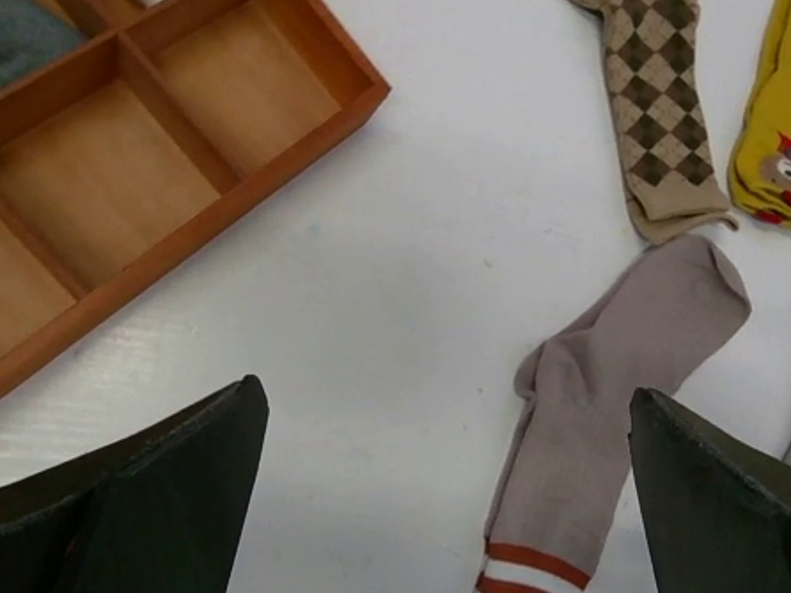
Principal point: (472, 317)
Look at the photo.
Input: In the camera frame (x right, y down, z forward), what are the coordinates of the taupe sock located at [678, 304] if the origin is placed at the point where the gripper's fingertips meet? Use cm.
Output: 14.2, -2.6, 30.9
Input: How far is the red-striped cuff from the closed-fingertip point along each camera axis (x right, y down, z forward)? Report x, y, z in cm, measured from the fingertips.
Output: 3.8, 13.9, 24.5
